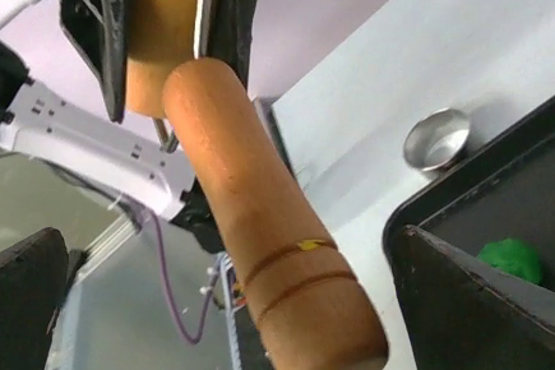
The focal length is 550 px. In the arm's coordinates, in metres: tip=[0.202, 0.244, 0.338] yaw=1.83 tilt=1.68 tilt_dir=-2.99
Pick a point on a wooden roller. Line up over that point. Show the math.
Wooden roller: at (310, 306)
Going straight down, the gripper lands at: (227, 232)
Error right in the picture ≈ 0.018 m
Error up in the picture ≈ -0.026 m
Picture right, in the arm's axes = (cos(yaw), sin(yaw)) = (cos(1.83), sin(1.83)) = (-0.256, 0.967)
Picture up, in the arm's axes = (-sin(yaw), cos(yaw)) = (-0.967, -0.256)
Move = error right × picture right + error up × picture up = 0.018 × (-0.256, 0.967) + (-0.026) × (-0.967, -0.256) = (0.021, 0.024) m
Goal = tip + move = (0.202, 0.244) + (0.021, 0.024) = (0.223, 0.268) m
Length of the move = √(0.021² + 0.024²) = 0.032 m
Already lined up (within 0.02 m)? 0.032 ≥ 0.02, so no
